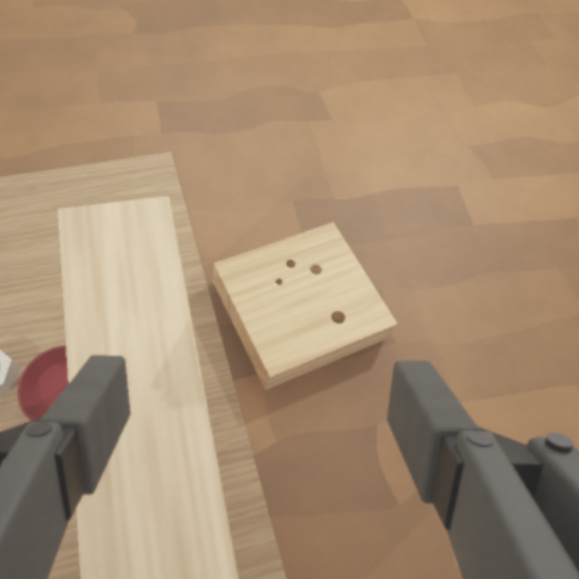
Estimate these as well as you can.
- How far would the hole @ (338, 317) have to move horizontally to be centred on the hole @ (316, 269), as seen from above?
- 4 centimeters
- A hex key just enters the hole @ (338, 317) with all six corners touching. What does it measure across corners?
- 1 centimeter
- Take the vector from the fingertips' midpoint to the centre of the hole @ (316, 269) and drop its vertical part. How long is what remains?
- 13 centimeters
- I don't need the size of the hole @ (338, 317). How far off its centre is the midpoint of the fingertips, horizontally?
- 11 centimeters
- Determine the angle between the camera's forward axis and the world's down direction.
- 31°
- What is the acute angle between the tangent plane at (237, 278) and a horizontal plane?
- 0°
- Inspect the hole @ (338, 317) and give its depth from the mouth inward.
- 1 centimeter
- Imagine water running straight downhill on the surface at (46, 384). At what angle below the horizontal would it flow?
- 1°
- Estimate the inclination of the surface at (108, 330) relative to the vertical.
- 90°
